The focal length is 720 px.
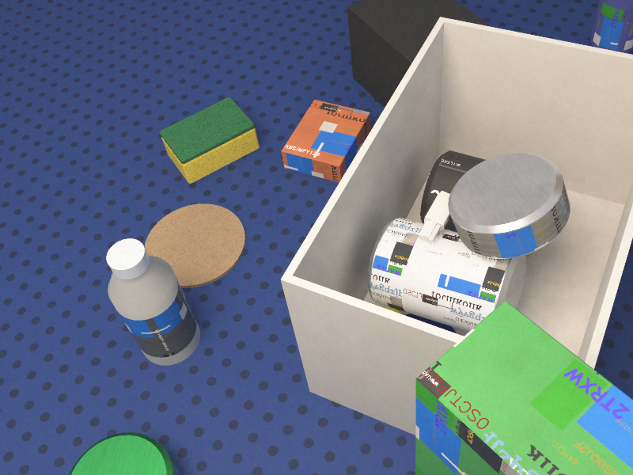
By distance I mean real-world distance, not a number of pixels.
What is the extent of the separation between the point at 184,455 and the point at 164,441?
0.90 inches

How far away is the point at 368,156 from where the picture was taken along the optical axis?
0.548 meters

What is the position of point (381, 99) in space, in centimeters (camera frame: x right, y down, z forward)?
(7.3, -15.5, 80.8)

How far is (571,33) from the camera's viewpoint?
858 millimetres

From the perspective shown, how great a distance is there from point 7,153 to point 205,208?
0.269 meters

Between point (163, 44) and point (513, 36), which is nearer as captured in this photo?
point (513, 36)

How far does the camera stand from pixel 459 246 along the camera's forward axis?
1.814 ft

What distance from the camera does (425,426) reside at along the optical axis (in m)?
0.345

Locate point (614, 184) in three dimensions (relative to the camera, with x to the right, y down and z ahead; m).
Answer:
(0.281, -0.050, 0.678)

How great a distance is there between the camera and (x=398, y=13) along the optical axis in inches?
29.76

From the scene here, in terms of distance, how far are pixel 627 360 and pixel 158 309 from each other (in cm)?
38.8

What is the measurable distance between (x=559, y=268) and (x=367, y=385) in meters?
0.230

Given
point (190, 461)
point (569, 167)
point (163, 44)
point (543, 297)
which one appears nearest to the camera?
point (190, 461)

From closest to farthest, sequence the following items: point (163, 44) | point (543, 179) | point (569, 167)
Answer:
1. point (543, 179)
2. point (569, 167)
3. point (163, 44)

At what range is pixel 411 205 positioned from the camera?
0.712 m

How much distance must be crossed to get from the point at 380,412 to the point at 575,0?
60.6cm

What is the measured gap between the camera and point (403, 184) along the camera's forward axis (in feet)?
2.174

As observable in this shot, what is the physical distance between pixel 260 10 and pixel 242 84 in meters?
0.147

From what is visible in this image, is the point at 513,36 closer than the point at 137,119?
Yes

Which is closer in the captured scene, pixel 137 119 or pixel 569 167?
pixel 569 167

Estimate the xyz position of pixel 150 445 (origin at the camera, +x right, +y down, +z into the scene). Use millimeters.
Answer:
(-129, 162, 560)

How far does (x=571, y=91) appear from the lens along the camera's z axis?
2.034 ft

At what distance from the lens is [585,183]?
0.693 meters
